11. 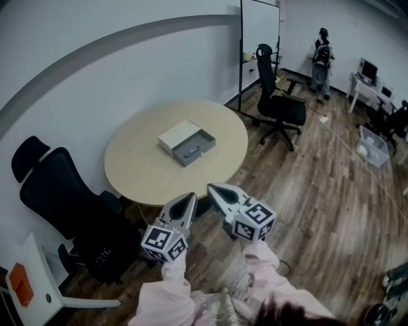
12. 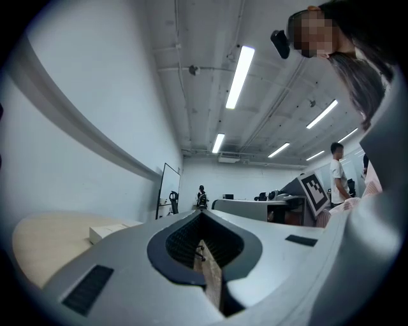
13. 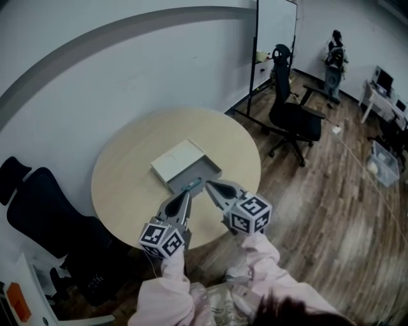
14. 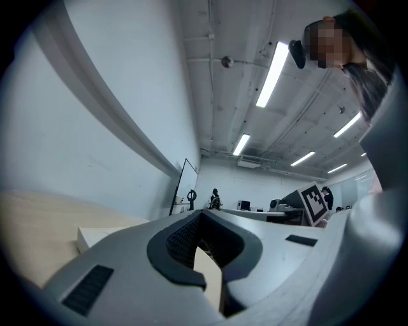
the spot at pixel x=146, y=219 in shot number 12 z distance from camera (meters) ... 1.64
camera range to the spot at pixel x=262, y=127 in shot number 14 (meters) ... 2.72
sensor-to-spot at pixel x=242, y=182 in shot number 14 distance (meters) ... 4.19
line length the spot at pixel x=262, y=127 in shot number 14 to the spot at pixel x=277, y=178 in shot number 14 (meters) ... 3.10
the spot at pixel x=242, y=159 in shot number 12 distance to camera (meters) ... 4.60
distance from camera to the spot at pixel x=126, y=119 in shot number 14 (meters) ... 0.66
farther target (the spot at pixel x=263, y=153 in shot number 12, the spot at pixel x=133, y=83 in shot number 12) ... spot at pixel x=263, y=153 in shot number 12
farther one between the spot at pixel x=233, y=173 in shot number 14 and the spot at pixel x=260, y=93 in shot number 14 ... spot at pixel x=233, y=173 in shot number 14
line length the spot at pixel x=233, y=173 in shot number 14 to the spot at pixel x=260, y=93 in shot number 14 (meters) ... 3.57
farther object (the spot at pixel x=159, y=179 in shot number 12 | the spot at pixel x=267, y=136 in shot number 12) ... spot at pixel x=267, y=136 in shot number 12
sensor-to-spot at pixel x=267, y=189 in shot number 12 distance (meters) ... 4.48
